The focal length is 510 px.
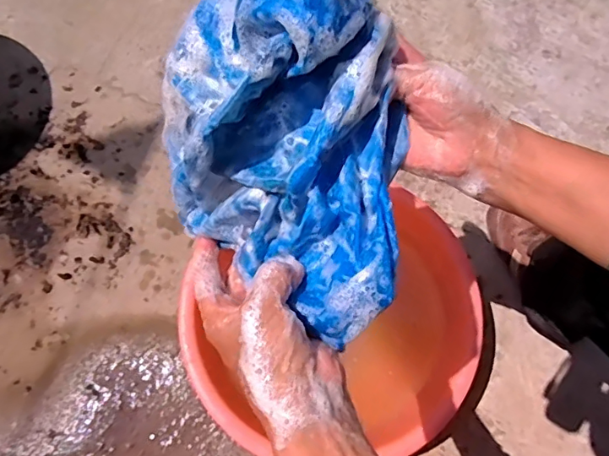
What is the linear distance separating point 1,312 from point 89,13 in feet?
1.785

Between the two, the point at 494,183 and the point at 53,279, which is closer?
the point at 494,183

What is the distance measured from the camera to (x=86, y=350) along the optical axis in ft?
2.502

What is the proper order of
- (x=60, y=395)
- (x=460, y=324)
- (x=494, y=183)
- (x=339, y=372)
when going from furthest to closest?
(x=60, y=395) → (x=460, y=324) → (x=494, y=183) → (x=339, y=372)

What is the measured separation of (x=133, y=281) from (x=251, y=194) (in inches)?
20.51

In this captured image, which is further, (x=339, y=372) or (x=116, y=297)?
(x=116, y=297)

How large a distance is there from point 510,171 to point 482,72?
62.9cm

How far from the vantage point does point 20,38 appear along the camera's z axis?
2.977 ft

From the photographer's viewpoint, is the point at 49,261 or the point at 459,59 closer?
the point at 49,261

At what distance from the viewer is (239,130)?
32.9 cm

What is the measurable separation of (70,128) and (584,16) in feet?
3.082

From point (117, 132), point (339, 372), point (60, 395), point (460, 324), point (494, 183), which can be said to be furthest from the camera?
point (117, 132)

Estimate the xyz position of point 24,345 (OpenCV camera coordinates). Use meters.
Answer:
(-0.413, 0.173, 0.763)

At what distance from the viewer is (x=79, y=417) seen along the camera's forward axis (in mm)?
739

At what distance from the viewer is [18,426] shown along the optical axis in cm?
73.0

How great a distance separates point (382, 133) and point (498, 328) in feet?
1.803

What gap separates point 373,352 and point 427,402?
0.101 metres

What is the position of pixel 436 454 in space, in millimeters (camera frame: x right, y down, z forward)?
(182, 313, 717)

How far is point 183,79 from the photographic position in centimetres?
32.1

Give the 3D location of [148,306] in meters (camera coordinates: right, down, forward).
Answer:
(-0.235, 0.118, 0.774)

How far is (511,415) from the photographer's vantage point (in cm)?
73.0

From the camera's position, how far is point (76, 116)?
0.867m

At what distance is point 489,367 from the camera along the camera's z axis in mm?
740
